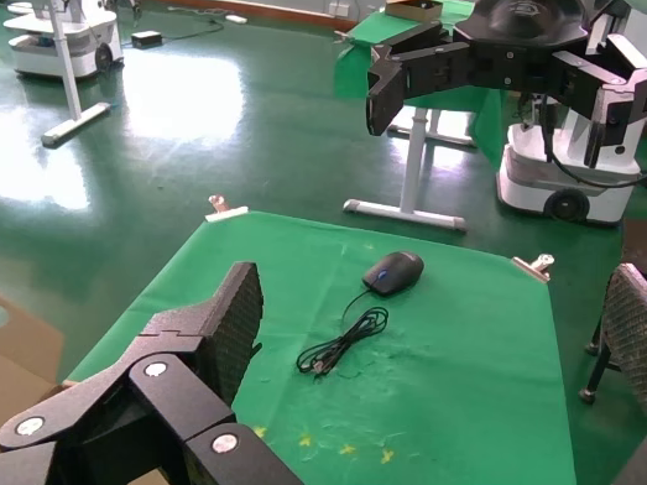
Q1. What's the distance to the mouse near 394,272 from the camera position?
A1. About 82.0cm

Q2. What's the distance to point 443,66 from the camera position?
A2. About 29.9cm

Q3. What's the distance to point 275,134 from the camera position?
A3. About 290.2cm

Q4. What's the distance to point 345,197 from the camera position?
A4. About 235.8cm

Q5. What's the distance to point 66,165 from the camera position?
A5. About 256.9cm

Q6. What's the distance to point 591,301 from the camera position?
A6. About 187.1cm

